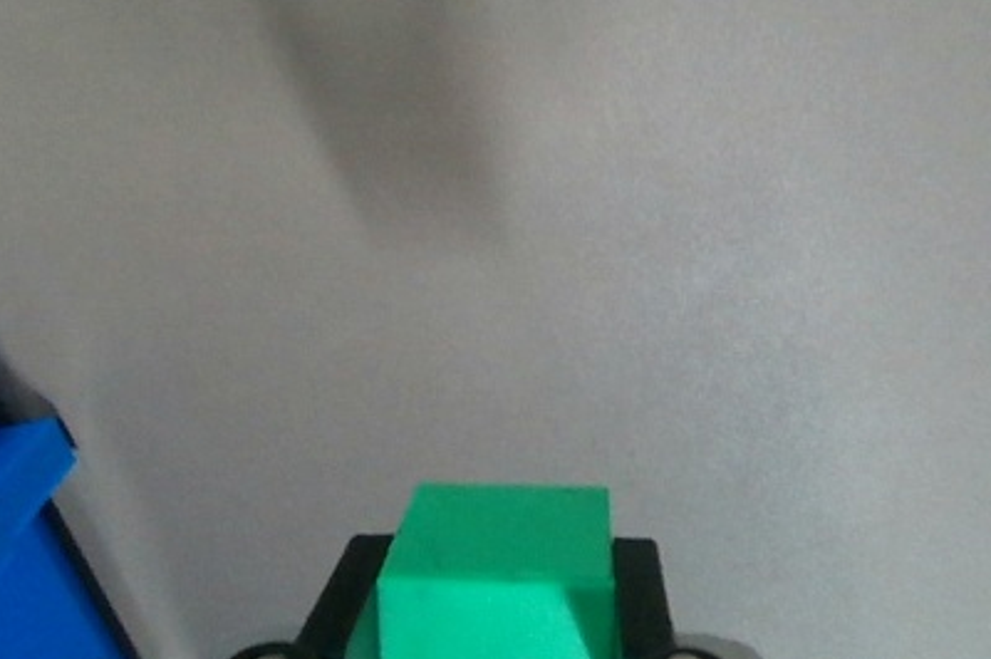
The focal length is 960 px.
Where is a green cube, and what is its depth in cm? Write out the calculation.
Position in the image: (496, 583)
Edge pixels: (382, 637), (615, 637)
Size in pixels = 615 - 382 = 233 px
Physical size ≈ 3.3 cm
Distance from the camera = focal length × physical size / size in pixels = 960 × 3.3 / 233 = 13.6 cm
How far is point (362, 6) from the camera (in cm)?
23.7
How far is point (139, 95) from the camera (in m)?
0.246
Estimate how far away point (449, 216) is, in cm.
25.8
